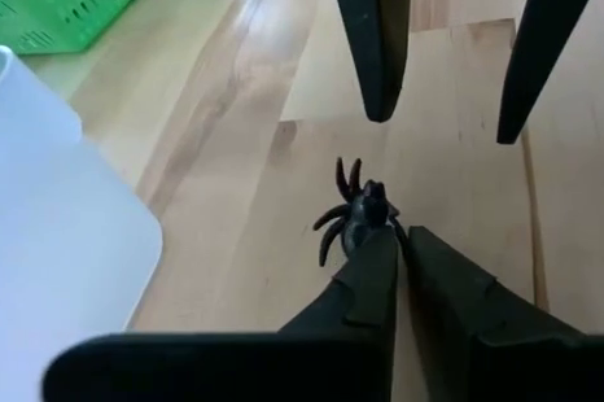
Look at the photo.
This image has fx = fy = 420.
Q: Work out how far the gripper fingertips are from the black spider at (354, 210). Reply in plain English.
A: About 1.6 cm straight-line.
